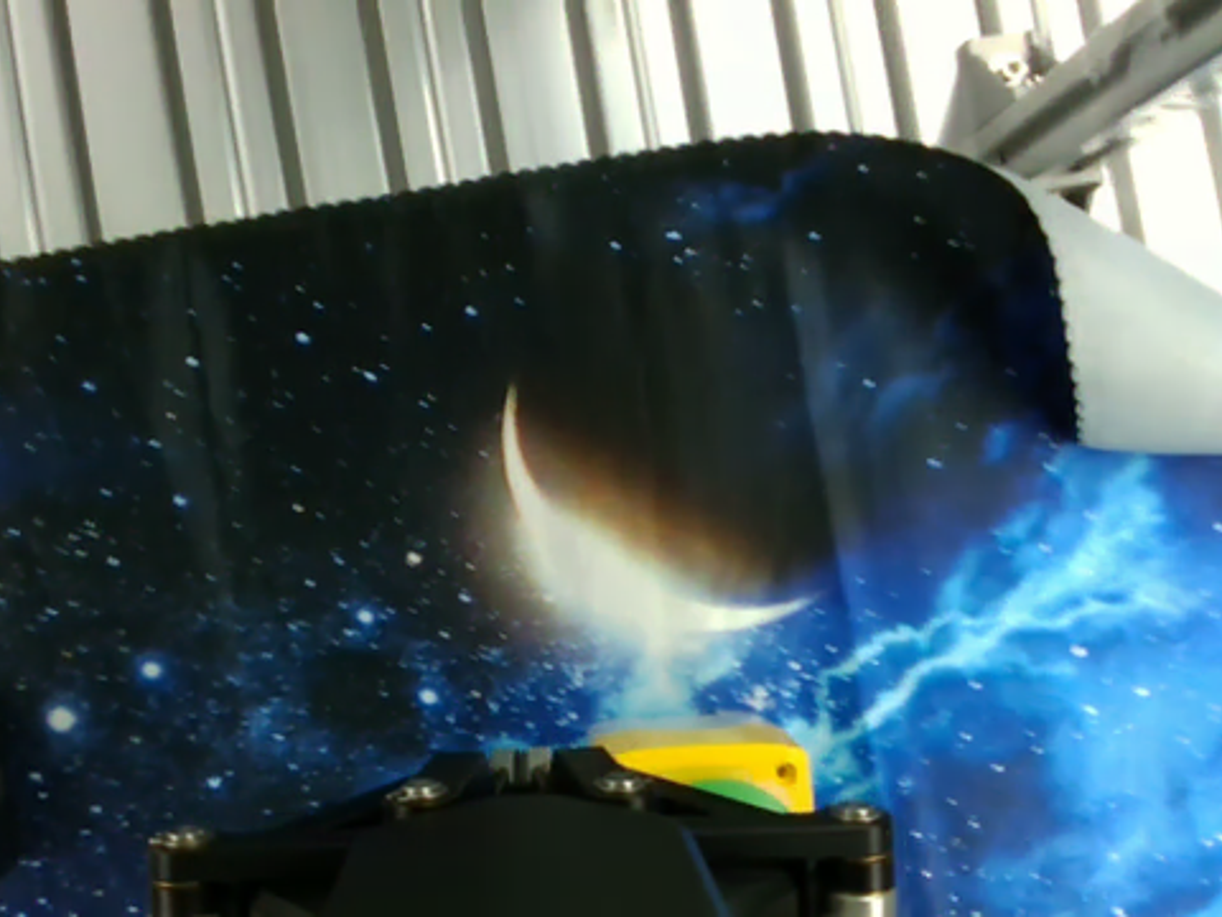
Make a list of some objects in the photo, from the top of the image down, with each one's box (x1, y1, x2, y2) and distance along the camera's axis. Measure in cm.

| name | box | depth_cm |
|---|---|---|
| metal bar | [148, 0, 204, 224] | 45.0 |
| metal bar | [356, 0, 410, 191] | 45.0 |
| metal bar | [461, 0, 512, 173] | 45.0 |
| metal bar | [670, 0, 713, 140] | 45.0 |
| metal bar | [43, 0, 104, 245] | 45.0 |
| metal bar | [565, 0, 611, 158] | 45.1 |
| metal bar | [255, 0, 311, 209] | 44.9 |
| metal bar | [873, 0, 922, 140] | 45.1 |

